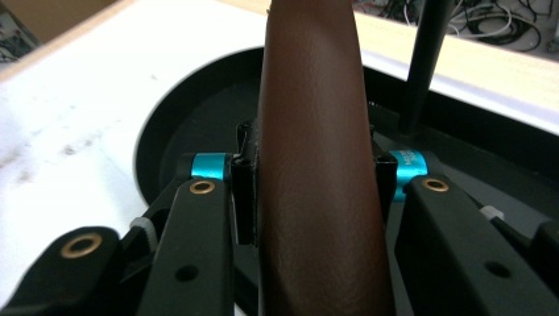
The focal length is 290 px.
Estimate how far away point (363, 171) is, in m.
0.079
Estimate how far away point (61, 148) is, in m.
0.245
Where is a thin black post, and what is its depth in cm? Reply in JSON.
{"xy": [415, 96], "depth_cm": 15.6}
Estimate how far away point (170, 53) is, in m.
0.297
